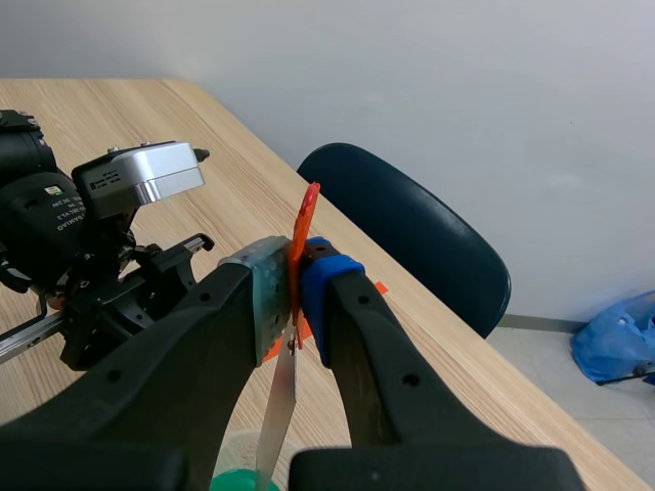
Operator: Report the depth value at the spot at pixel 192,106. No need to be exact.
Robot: 79 cm, roughly.
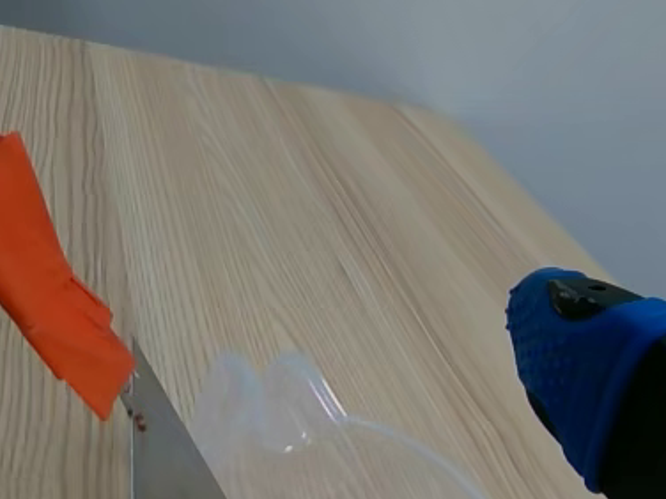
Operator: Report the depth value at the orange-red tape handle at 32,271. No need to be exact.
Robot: 10 cm, roughly.
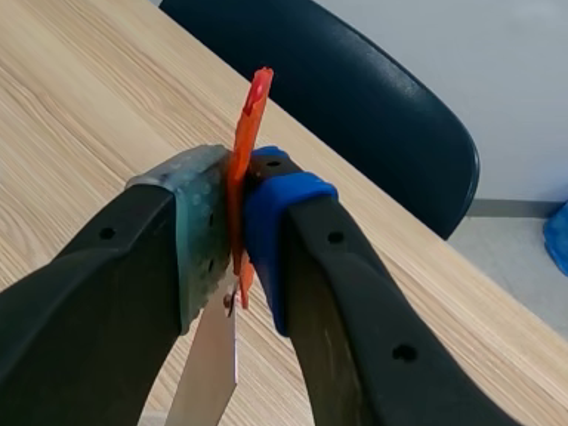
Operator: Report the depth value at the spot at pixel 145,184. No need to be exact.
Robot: 10 cm, roughly.
